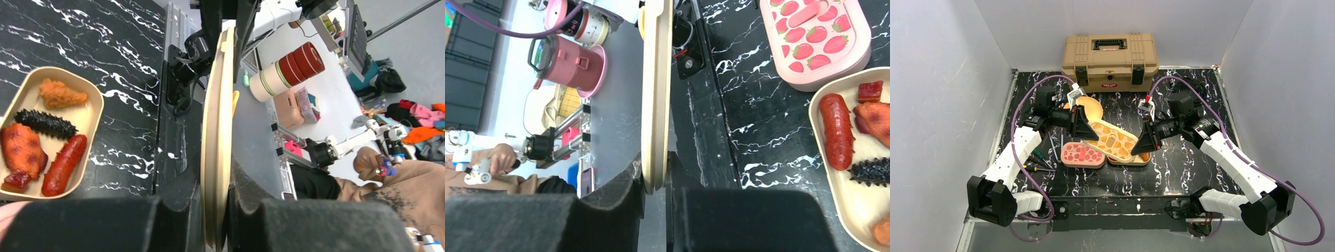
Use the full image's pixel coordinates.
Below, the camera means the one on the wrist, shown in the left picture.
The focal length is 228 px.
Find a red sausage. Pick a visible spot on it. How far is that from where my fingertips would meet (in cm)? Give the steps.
Where the fingertips would meet: pixel (214, 155), depth ≈ 14.9 cm
Red sausage: pixel (63, 165), depth ≈ 29.7 cm
Forward = object depth − fingertip depth = 29.7 − 14.9 = 14.8 cm
Right of the fingertips ≈ -20.3 cm
Down from the fingertips ≈ 3.2 cm
Straight-line distance = √(forward² + right² + down²) = √(14.8² + (-20.3)² + 3.2²) = 25.3 cm
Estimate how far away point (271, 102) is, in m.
1.023
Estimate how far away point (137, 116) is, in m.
0.457
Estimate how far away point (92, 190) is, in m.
0.342
